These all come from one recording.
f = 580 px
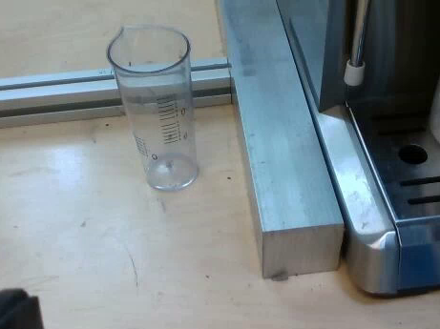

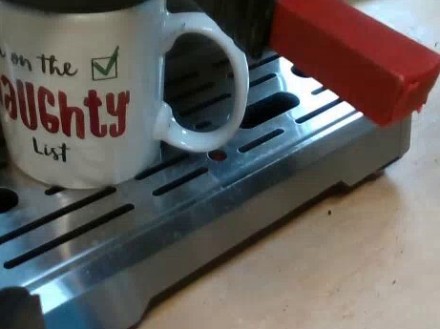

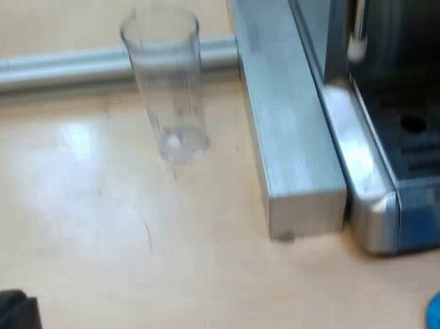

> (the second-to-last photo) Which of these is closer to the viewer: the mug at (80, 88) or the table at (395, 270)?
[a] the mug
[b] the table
[a]
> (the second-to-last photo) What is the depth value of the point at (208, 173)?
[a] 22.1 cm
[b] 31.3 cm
[b]
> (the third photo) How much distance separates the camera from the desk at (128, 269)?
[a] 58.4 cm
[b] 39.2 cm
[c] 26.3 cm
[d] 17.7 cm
[b]
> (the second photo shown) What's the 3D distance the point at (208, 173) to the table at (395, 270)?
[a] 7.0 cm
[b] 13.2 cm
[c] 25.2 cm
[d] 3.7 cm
[b]
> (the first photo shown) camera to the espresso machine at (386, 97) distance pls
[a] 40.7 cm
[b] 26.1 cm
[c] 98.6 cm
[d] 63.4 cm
[a]
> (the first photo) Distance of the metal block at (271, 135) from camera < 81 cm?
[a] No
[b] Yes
[b]
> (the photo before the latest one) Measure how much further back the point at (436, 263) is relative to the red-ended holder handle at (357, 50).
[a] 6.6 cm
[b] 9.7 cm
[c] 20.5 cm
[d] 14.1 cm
[c]
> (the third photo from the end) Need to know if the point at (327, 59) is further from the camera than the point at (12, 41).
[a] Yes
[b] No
[b]
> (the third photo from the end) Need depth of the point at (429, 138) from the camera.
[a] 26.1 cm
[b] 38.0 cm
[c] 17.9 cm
[b]
